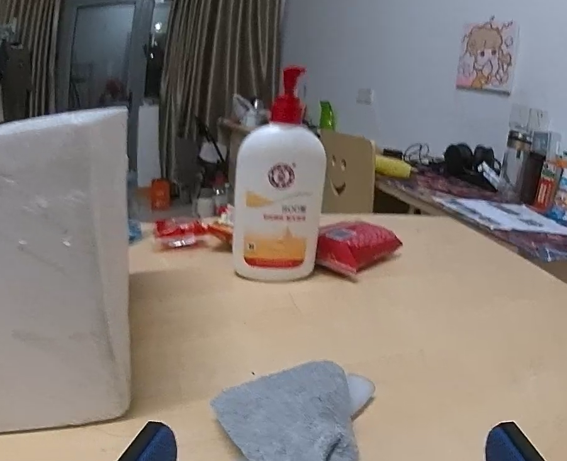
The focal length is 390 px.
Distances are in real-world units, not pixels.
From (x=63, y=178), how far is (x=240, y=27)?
3.739 metres

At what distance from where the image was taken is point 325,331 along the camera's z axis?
29.3cm

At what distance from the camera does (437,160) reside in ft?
4.384

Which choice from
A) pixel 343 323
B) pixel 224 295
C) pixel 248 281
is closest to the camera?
pixel 343 323

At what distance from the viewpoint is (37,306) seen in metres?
0.153

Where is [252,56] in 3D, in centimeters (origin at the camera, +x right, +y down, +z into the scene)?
(-33.0, -166.2, 342.6)

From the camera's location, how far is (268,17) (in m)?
3.341

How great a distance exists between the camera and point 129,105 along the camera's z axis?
133.69 inches

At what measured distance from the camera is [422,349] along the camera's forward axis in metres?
0.274

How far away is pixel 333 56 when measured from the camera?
8.172ft

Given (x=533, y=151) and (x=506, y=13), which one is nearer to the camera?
(x=533, y=151)

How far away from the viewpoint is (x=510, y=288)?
40.5cm

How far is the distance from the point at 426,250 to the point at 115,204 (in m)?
0.406

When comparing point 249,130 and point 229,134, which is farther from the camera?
point 229,134

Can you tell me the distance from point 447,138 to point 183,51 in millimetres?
2666

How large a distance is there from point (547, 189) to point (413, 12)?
121.0cm

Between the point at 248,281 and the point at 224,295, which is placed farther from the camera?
the point at 248,281

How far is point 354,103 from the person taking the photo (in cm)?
224.8

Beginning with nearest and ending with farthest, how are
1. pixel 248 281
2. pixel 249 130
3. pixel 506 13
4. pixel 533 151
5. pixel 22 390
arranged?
pixel 22 390, pixel 248 281, pixel 533 151, pixel 506 13, pixel 249 130

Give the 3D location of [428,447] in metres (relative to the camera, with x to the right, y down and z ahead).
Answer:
(0.081, 0.119, 0.180)

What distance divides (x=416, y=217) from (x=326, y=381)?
0.516 metres

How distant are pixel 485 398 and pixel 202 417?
188mm

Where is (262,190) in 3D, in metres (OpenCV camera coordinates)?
(-0.019, -0.035, 0.338)
